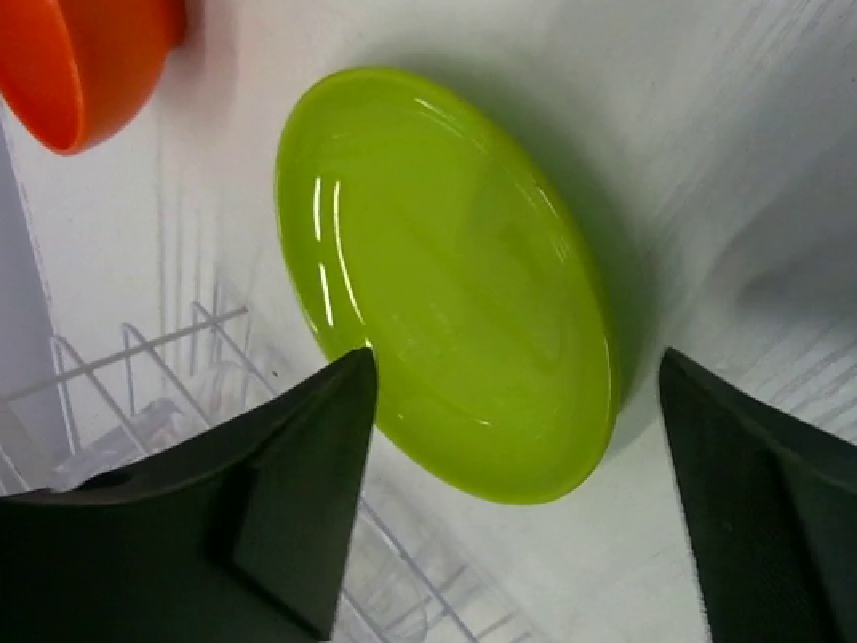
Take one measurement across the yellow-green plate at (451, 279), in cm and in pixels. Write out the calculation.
True size ≈ 14.3 cm
Edge pixels: (318, 81), (576, 486)
Size in the image = √((576 − 318)² + (486 − 81)²) = 480 px
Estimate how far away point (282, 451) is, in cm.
9.3
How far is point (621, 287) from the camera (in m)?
0.172
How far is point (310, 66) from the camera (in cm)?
21.9
